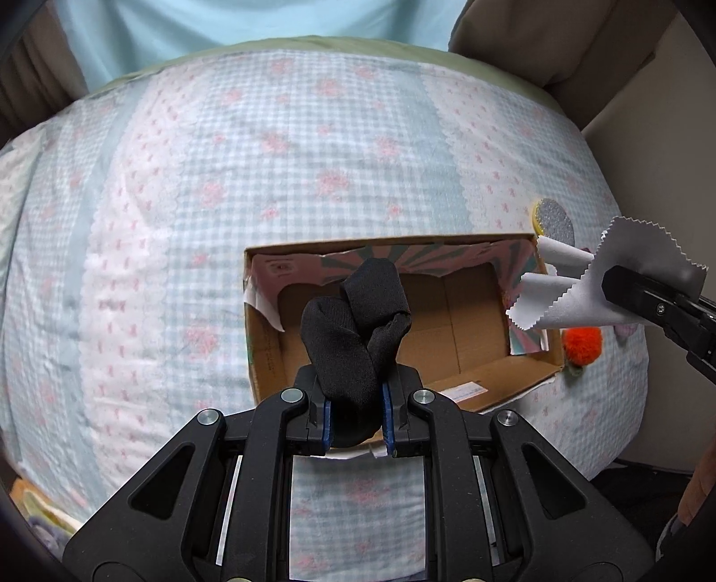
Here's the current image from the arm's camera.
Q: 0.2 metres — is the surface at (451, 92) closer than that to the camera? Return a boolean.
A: false
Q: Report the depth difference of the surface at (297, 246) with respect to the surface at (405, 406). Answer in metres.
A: The surface at (297, 246) is 0.151 metres farther back.
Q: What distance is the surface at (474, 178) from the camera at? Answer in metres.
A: 0.422 metres, roughly.
